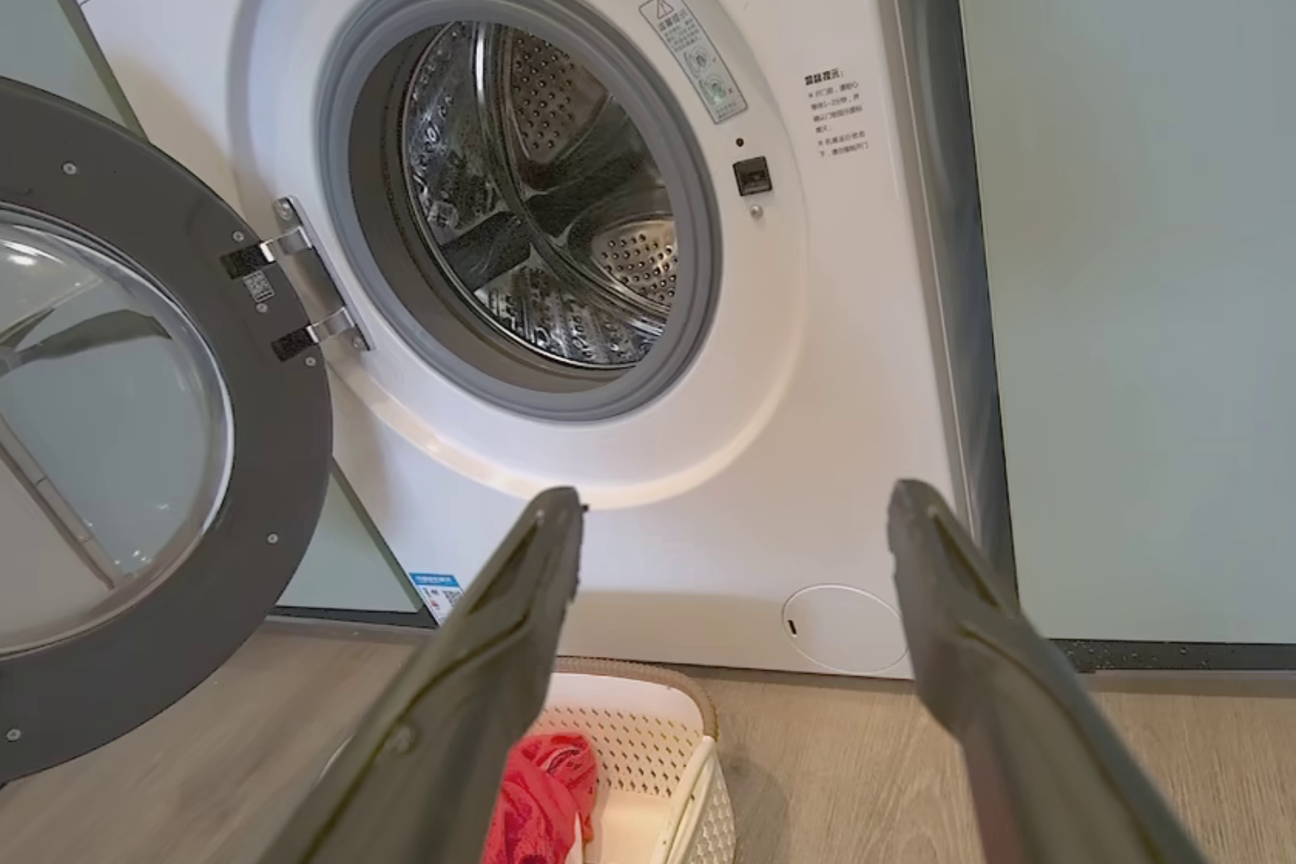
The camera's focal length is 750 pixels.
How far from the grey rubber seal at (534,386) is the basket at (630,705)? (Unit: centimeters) Estimated: 27.6 cm.
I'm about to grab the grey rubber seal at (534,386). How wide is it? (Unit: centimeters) The grey rubber seal at (534,386): about 34.1 cm.
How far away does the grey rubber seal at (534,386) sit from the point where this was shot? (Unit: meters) It's about 0.649 m away.
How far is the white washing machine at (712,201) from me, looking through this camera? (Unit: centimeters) I'd estimate 50.9 cm.
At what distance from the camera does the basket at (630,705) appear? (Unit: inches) Depth: 24.0 in.
